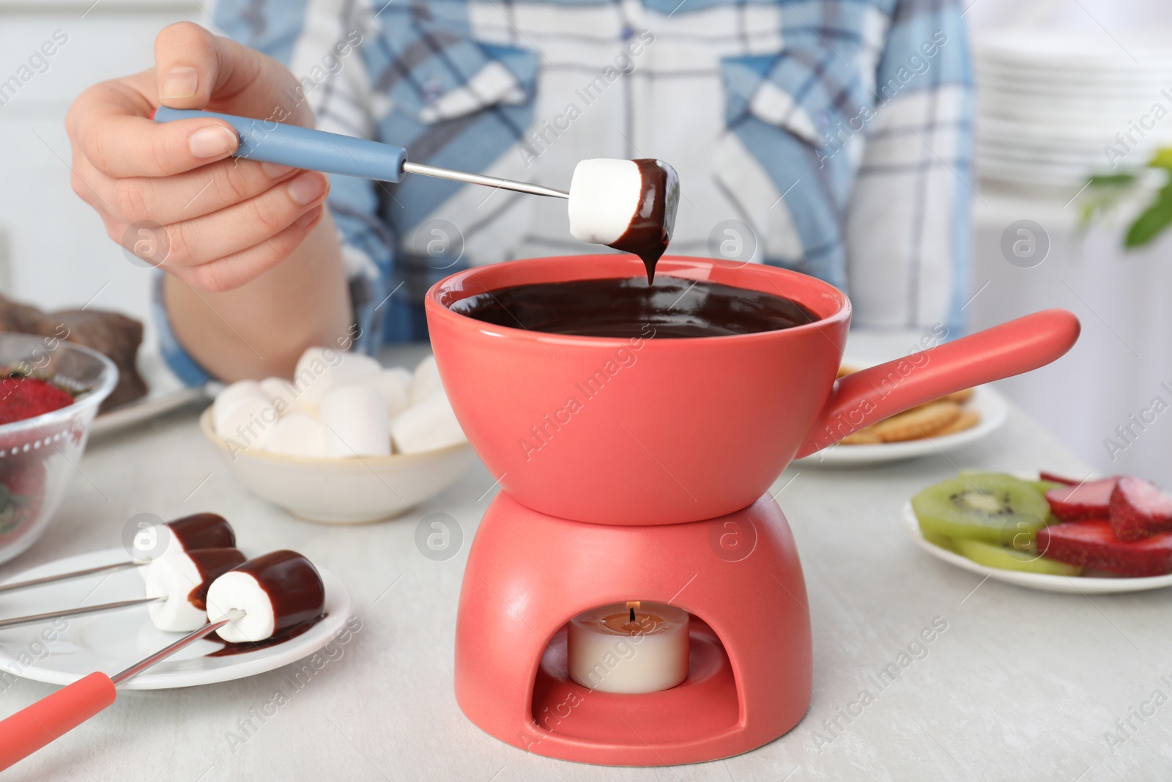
<question>Looking from the camera, how much further away is the white plate at pixel (926, 445) than the pink ceramic fondue pot at pixel (683, 391)? Roughly is fine.</question>
<answer>23 cm.</answer>
<question>How far does the fondue fork with blue handle at pixel (338, 152) lie from the point of view of this shot? Roughly is fine.</question>
<answer>49 cm.</answer>
<question>What is the direct line distance between the bowl of marshmallows at pixel (340, 436) and the pink ceramic fondue pot at pixel (683, 391)? Roughly is fine.</question>
<answer>21 cm.</answer>
<question>What's the distance to the bowl of marshmallows at pixel (340, 436) from the camera position? Roughly is fine.</question>
<answer>60 cm.</answer>
<question>Tell me if the surface at (64, 357) is farther away than the surface at (622, 279).</question>
<answer>Yes.</answer>
<question>Estimate the distance that separates the white plate at pixel (926, 445) and the fondue fork with blue handle at pixel (338, 152). Roughly is fine.</question>
<answer>32 cm.</answer>
